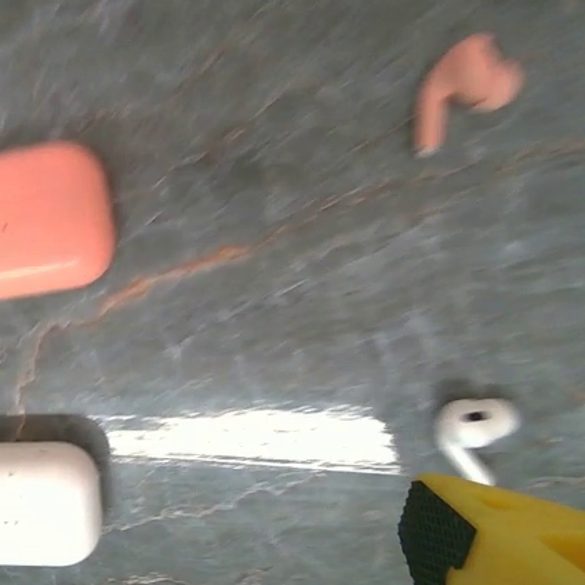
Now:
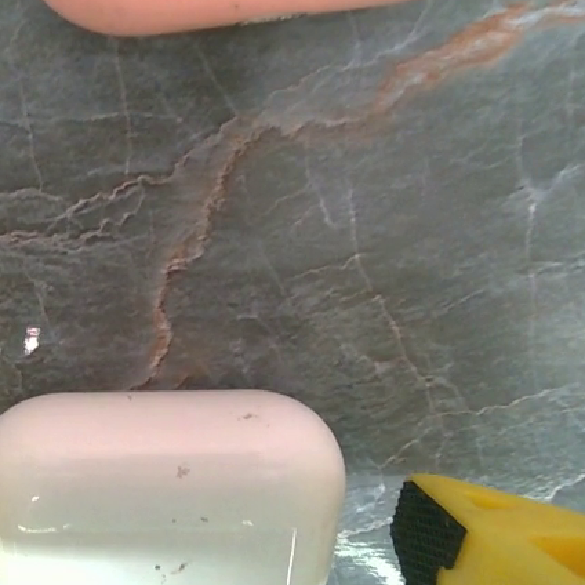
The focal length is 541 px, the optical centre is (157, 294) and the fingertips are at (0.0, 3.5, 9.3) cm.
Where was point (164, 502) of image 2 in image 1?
[4, 489]
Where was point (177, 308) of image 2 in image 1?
[26, 403]
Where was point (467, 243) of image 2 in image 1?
[150, 373]
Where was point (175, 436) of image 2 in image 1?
[12, 459]
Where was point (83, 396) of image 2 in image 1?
out of view
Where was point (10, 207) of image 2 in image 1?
out of view
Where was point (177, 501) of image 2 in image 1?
[9, 488]
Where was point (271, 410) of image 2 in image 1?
[58, 448]
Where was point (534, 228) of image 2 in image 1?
[179, 365]
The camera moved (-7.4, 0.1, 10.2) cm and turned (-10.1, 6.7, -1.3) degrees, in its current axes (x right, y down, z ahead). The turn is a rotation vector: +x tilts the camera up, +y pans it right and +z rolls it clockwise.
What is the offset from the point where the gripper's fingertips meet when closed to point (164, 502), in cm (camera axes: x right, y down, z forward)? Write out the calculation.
Same point in image 1: (4, 489)
Lens distortion: small
With the camera's turn undone = (4, 489) rotated by (10.1, -6.7, 1.3) degrees = (-62, 388)
Shift in x = -62 - 164 = -226 px
Pixels from centre = -62 - 157 = -219 px
Depth = (focal length * move right - pixels from centre * move ahead) / shift = (541 * (-7.4) - (-219) * 10.2) / (-226) = (-4003.4 - (-2233.8)) / (-226) = -1769.6 / (-226) = 7.8 cm
Right of the camera = (x - centre x) * depth / focal length = (164 - 157) * 7.8 / 541 = 0.1 cm
Down from the camera = (y - centre y) * depth / focal length = (502 - 294) * 7.8 / 541 = 3.0 cm
From the fingertips = (right, down, depth) - fingertips = (0.1, 3.0, 7.8) - (0.0, 3.5, 9.3) = (0.1, -0.5, -1.5) cm
If I closed now, would that point be between the fingertips? maybe
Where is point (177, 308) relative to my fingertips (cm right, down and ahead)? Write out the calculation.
Same point in image 1: (26, 403)
Lens distortion: small
With the camera's turn undone = (26, 403) rotated by (10.1, -6.7, 1.3) degrees = (-42, 304)
Shift in x = -42 - 177 = -219 px
Pixels from centre = -42 - 157 = -199 px
Depth = (focal length * move right - pixels from centre * move ahead) / shift = (541 * (-7.4) - (-199) * 10.2) / (-219) = (-4003.4 - (-2029.8)) / (-219) = -1973.6 / (-219) = 9.0 cm
Right of the camera = (x - centre x) * depth / focal length = (177 - 157) * 9.0 / 541 = 0.3 cm
Down from the camera = (y - centre y) * depth / focal length = (308 - 294) * 9.0 / 541 = 0.2 cm
From the fingertips = (right, down, depth) - fingertips = (0.3, 0.2, 9.0) - (0.0, 3.5, 9.3) = (0.3, -3.3, -0.3) cm
If I closed now, would that point be between the fingertips? no
